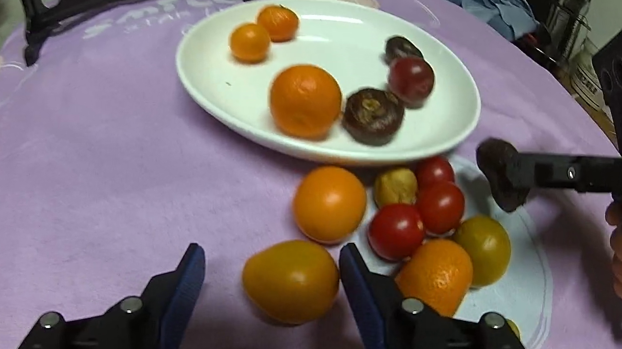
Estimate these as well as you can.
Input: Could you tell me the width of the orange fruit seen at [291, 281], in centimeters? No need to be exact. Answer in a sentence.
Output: My estimate is 4 centimeters.
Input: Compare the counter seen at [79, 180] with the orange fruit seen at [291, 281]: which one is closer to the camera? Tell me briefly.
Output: the orange fruit
